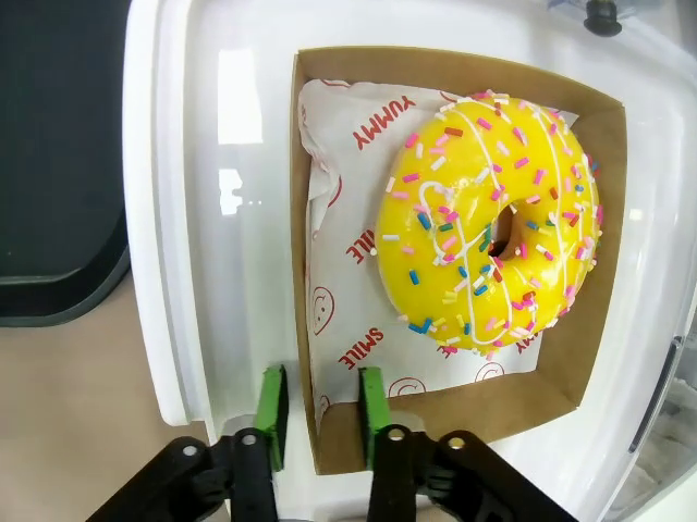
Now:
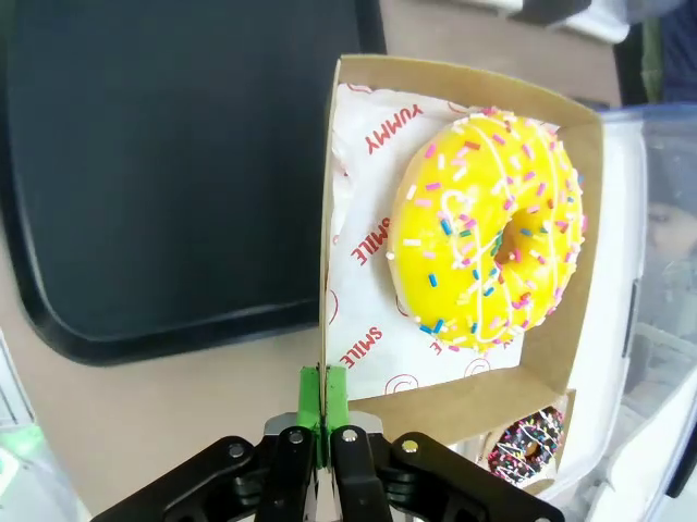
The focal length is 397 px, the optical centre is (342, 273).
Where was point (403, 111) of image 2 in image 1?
moved
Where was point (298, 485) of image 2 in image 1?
on the gripper
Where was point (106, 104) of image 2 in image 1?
out of view
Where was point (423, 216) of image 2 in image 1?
moved
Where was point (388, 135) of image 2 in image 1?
moved
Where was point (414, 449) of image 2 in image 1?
on the gripper
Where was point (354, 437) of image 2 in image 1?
on the gripper
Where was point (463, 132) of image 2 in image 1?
moved
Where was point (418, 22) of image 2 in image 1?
out of view
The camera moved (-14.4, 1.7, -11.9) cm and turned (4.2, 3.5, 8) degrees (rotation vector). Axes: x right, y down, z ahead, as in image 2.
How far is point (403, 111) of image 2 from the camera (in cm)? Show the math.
Same point in image 1: it moved, so can't triangulate
Estimated depth ≈ 15.4 cm
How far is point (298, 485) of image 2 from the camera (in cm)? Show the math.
Same point in image 1: it moves with the camera, so can't triangulate
Estimated depth ≈ 8.0 cm
